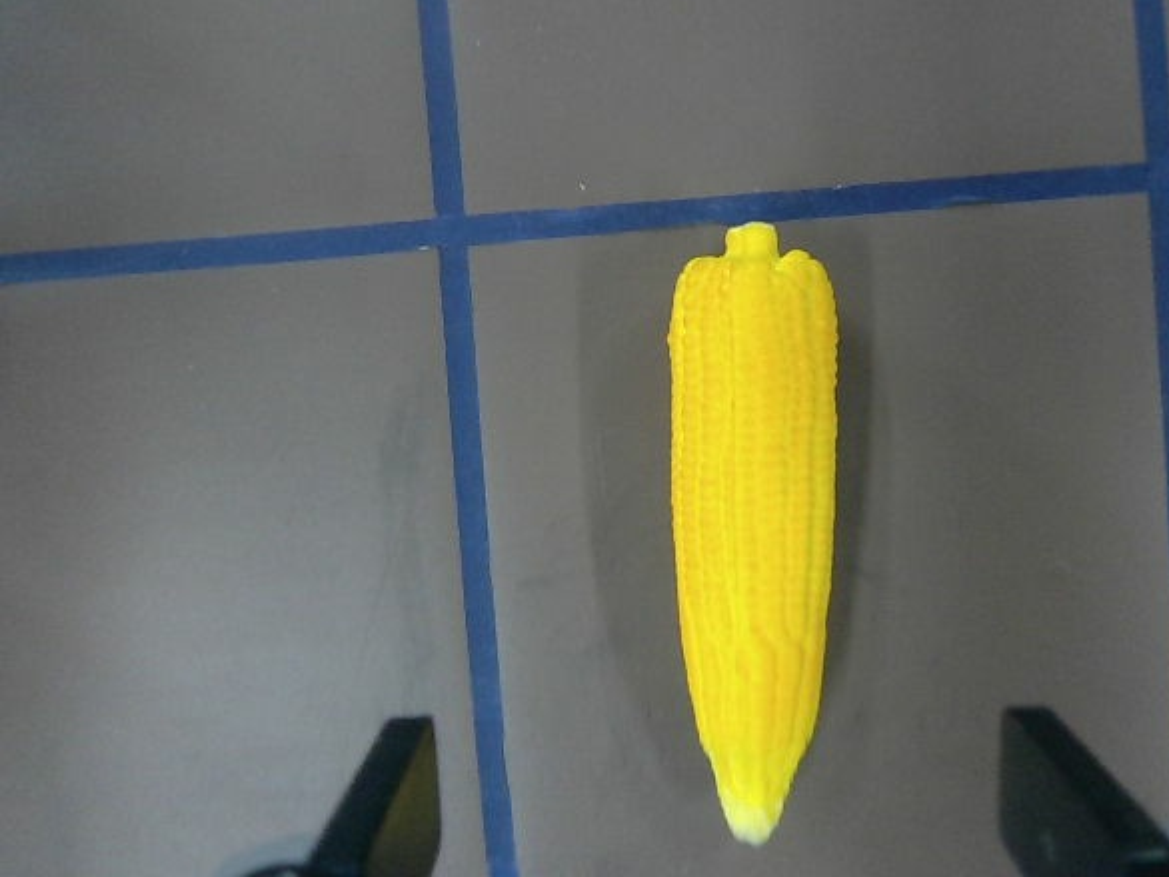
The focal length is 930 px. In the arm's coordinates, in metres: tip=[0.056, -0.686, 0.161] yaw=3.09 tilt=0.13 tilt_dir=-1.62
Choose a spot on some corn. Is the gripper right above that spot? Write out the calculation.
Corn: pixel (752, 316)
Spot straight below the gripper: (688, 608)
Error right in the picture ≈ 0.020 m
Error up in the picture ≈ 0.084 m
Picture right, in the arm's axes = (cos(yaw), sin(yaw)) = (cos(3.09), sin(3.09)) = (-0.999, 0.052)
Picture up, in the arm's axes = (-sin(yaw), cos(yaw)) = (-0.052, -0.999)
Move = error right × picture right + error up × picture up = 0.020 × (-0.999, 0.052) + 0.084 × (-0.052, -0.999) = (-0.024, -0.083) m
Goal = tip + move = (0.056, -0.686) + (-0.024, -0.083) = (0.032, -0.769) m
Length of the move = √((-0.024)² + (-0.083)²) = 0.086 m
Lined up (within 0.02 m)? 0.086 ≥ 0.02, so no
